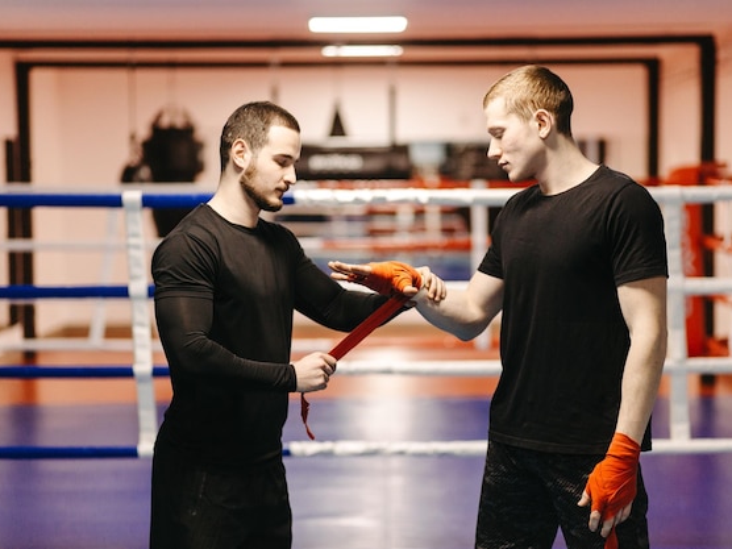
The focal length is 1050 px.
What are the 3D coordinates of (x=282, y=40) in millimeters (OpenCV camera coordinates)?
(-622, -1745, 7846)

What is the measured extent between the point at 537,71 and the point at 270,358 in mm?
820

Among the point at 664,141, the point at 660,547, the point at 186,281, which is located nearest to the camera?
the point at 186,281

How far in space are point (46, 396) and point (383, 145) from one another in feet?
11.8

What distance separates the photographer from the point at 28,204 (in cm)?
345

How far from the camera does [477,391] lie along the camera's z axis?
22.1 feet

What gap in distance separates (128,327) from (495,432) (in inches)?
343

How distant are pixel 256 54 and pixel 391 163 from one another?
1.98 metres

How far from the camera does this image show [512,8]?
6.69 m

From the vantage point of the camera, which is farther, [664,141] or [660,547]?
[664,141]

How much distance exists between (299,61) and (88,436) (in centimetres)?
549

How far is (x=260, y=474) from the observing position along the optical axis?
7.50 feet

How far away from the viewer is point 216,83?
34.3 feet

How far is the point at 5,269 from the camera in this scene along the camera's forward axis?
876 cm

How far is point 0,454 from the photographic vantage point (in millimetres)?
3401

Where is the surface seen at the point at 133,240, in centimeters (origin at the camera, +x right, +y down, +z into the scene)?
(-75, -11, 342)

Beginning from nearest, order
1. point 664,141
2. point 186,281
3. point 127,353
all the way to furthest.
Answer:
1. point 186,281
2. point 127,353
3. point 664,141

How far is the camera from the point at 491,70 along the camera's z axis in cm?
1044

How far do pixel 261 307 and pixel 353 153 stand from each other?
6.59 metres

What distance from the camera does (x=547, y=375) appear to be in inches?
84.1

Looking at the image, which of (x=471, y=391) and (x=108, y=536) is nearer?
(x=108, y=536)

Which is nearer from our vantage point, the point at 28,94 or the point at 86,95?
the point at 28,94

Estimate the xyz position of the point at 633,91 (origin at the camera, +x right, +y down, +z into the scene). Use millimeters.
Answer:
(2679, -1830, 10484)
